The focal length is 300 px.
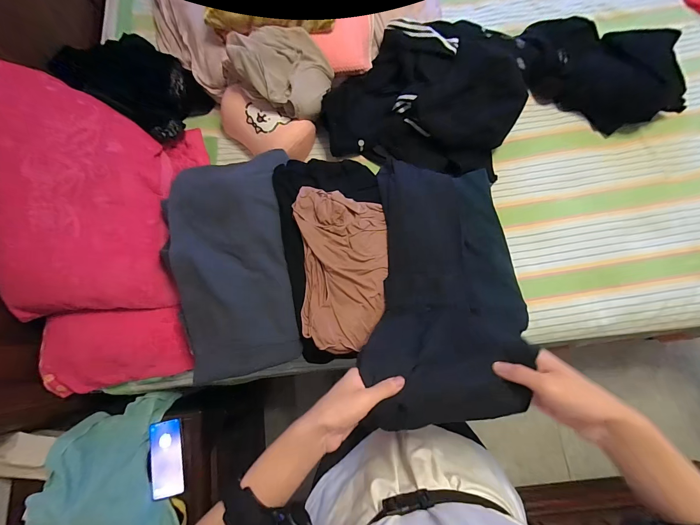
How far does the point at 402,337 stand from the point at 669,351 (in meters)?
1.40

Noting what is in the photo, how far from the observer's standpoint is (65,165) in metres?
0.69

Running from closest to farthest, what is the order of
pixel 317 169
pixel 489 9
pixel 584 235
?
pixel 317 169, pixel 584 235, pixel 489 9

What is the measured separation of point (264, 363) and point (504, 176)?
2.616 ft

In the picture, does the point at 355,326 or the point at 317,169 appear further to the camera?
the point at 317,169

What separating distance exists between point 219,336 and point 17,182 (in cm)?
55.5

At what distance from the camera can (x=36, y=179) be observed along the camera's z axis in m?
0.67

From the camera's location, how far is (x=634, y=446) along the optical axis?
0.30m

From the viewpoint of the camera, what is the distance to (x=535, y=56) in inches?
34.10

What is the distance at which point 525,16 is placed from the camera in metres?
0.99

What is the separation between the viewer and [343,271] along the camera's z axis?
64.5cm

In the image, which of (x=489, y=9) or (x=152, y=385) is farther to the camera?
(x=489, y=9)

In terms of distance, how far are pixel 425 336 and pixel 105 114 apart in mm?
959

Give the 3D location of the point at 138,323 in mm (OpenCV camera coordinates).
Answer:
(-495, 143, 712)

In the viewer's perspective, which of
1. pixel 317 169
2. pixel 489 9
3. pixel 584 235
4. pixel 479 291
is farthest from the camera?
pixel 489 9

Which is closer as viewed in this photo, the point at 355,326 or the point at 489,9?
the point at 355,326

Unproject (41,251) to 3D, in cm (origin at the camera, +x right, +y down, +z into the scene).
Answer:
(-65.3, -2.4, 64.6)

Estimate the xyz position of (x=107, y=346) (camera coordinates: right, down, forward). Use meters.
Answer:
(-0.544, 0.189, 0.683)

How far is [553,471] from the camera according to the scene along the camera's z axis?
1.15 metres

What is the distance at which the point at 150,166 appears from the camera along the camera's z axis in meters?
0.81

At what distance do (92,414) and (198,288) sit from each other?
48.5 cm

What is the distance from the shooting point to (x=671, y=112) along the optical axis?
2.751 ft

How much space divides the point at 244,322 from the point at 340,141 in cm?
54.0
